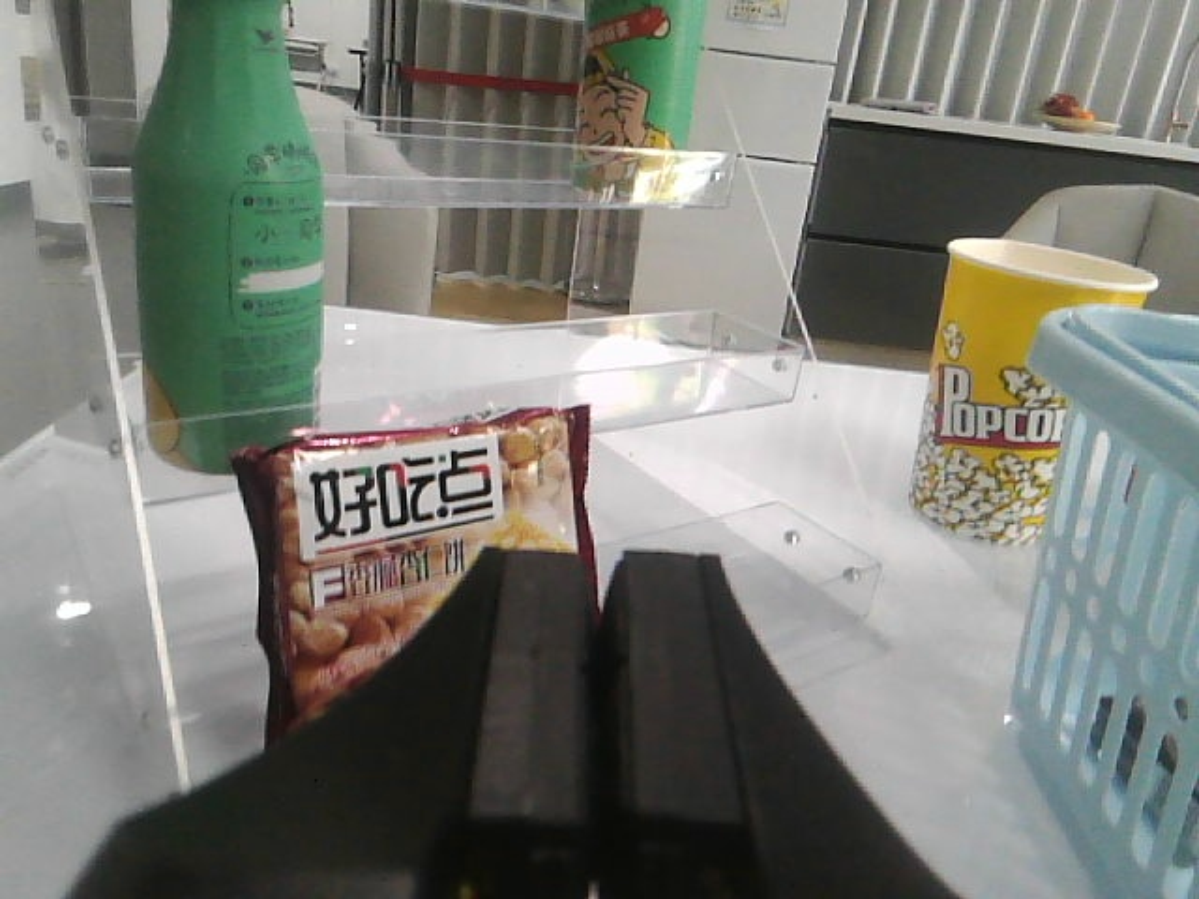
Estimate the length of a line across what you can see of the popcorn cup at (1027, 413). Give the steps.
Physical size: about 19.7 cm
Edge pixels: (1006, 544), (1055, 248)
Apparent size = sqrt((1055 - 1006)^2 + (544 - 248)^2) = 300 px
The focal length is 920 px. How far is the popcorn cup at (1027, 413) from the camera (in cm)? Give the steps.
Depth = focal length * physical size / apparent size = 920 * 19.7 / 300 = 60.4 cm
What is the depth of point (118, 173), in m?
0.35
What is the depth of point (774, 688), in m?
0.09
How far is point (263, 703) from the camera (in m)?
0.39
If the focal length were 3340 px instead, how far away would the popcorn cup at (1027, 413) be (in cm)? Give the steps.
Depth = focal length * physical size / apparent size = 3340 * 19.7 / 300 = 219.3 cm
